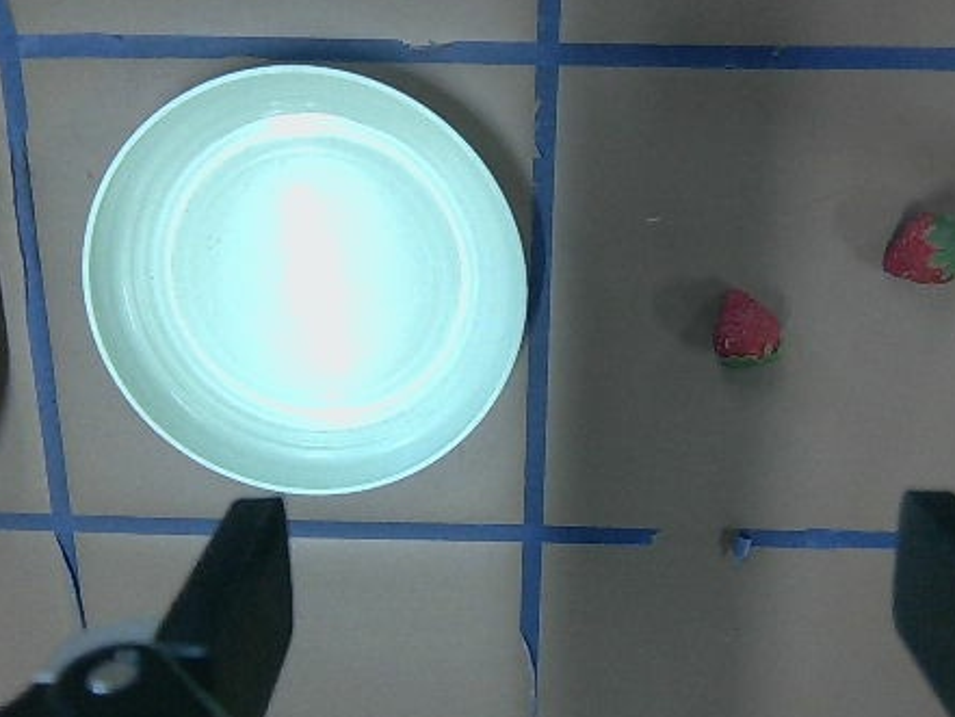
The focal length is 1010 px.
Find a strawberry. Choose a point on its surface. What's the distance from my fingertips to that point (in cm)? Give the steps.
Where the fingertips would meet: pixel (590, 523), depth ≈ 15.9 cm
Strawberry: pixel (930, 250), depth ≈ 43.5 cm
Forward = object depth − fingertip depth = 43.5 − 15.9 = 27.6 cm
Right of the fingertips ≈ 16.6 cm
Down from the fingertips ≈ -5.0 cm
Distance = √(forward² + right² + down²) = √(27.6² + 16.6² + (-5.0)²) = 32.6 cm
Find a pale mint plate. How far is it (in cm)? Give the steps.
Position in the image: (306, 287)
Edge pixels: (105, 180), (506, 381)
Apparent size = √((506 − 105)² + (381 − 180)²) = 449 px
Real size ≈ 19.6 cm
Depth = focal length × real size ÷ apparent size = 1010 × 19.6 ÷ 449 = 44.1 cm
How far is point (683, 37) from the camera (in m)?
0.440
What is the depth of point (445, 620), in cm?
52.5
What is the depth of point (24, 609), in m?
0.526
